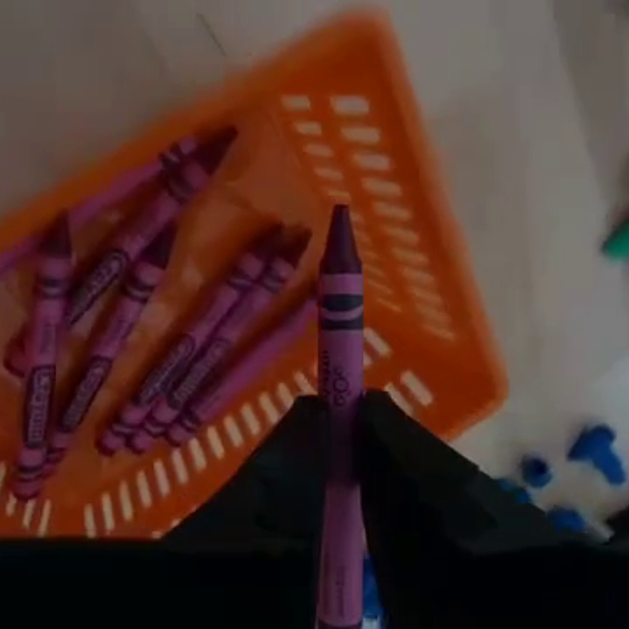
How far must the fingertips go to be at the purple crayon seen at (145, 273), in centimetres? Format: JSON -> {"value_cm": 7.8}
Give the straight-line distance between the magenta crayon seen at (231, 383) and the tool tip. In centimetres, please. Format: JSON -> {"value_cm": 8.4}
